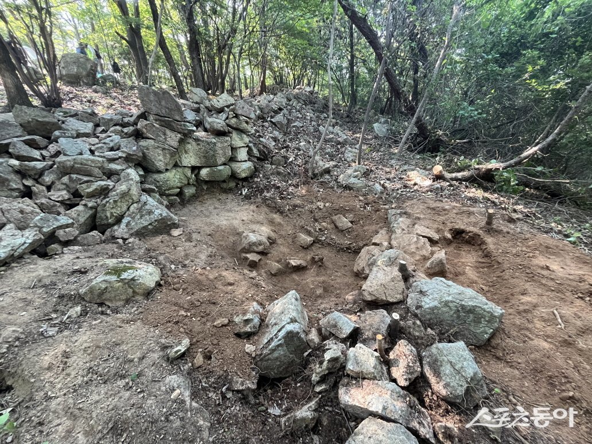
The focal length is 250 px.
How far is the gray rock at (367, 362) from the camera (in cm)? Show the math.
Edges: (345, 368), (386, 368)
Physical size ~ 31.7 cm
Size in the image = 386 - 345 = 41 px
Depth = focal length * physical size / size in the image = 250 * 31.7 / 41 = 193.3 cm
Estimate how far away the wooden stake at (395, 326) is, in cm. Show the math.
Edges: (395, 312), (393, 339)
Physical size ~ 23.9 cm
Size in the image = sqrt((395 - 393)**2 + (339 - 312)**2) = 27 px
Depth = focal length * physical size / size in the image = 250 * 23.9 / 27 = 221.3 cm
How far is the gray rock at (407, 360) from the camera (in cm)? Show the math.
Edges: (404, 339), (404, 387)
Physical size ~ 37.6 cm
Size in the image = 387 - 339 = 48 px
Depth = focal length * physical size / size in the image = 250 * 37.6 / 48 = 195.8 cm
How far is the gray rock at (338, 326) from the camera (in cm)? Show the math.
Edges: (325, 316), (349, 335)
Physical size ~ 28.8 cm
Size in the image = sqrt((349 - 325)**2 + (335 - 316)**2) = 31 px
Depth = focal length * physical size / size in the image = 250 * 28.8 / 31 = 232.3 cm
